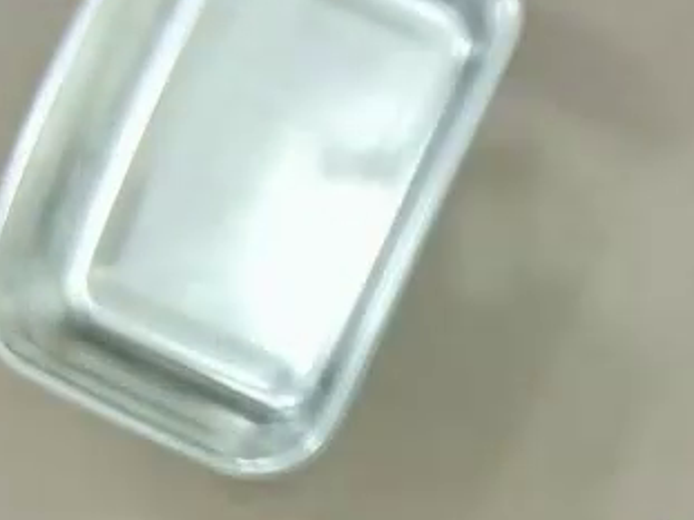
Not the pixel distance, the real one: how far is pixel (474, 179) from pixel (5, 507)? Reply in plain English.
I'd say 235 millimeters.
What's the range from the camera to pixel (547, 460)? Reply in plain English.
About 298 millimeters from the camera.
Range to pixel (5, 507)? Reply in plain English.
Around 315 millimeters.
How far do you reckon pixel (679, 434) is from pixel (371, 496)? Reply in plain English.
Close to 124 millimeters.
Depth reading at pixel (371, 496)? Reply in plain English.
Close to 303 millimeters.
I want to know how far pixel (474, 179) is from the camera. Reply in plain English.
Approximately 300 millimeters.
